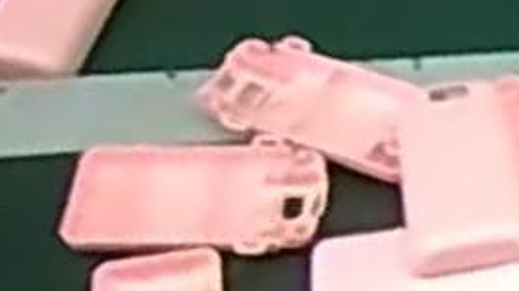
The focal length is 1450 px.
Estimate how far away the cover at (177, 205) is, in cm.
53.9
